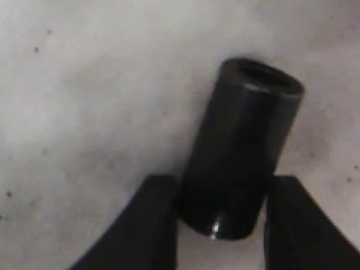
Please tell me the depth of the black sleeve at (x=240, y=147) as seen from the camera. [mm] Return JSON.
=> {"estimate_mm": 107}
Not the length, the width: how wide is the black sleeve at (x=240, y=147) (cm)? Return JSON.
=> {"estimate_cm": 1.7}
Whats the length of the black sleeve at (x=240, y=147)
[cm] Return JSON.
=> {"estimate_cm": 3.7}
